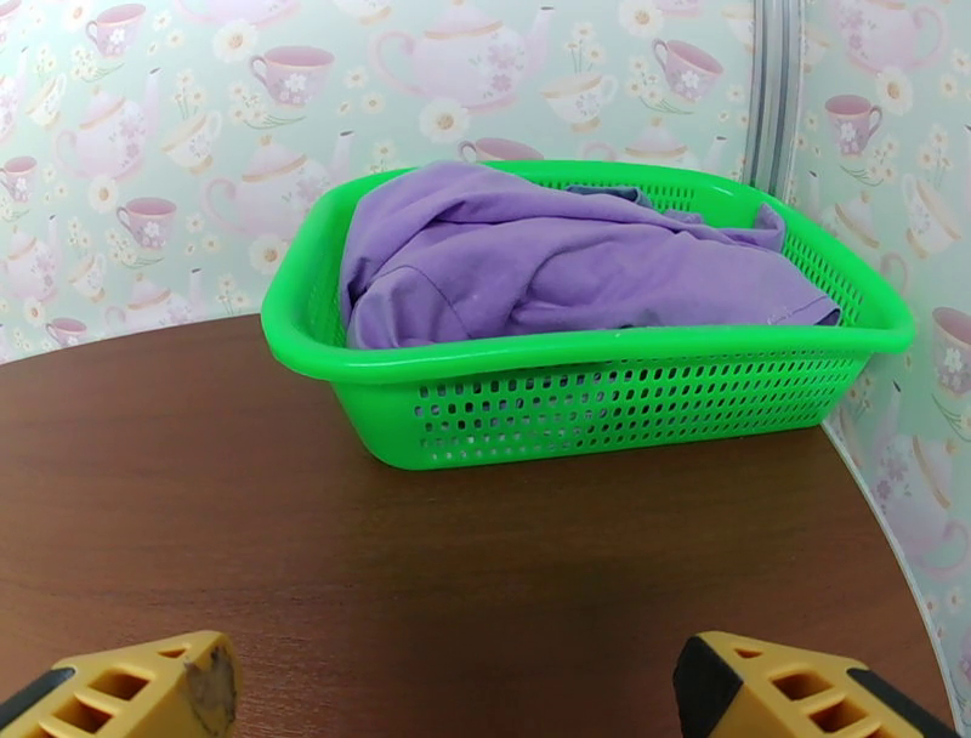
Question: side-to-side offset of the green perforated plastic basket @ (630, 408) from fingertips
No need to be exact.
Answer: 7 cm to the right, roughly.

Question: Would the gripper still be short of the green perforated plastic basket @ (630, 408) after advancing 30 cm in the direction it points? Return a boolean.
Answer: false

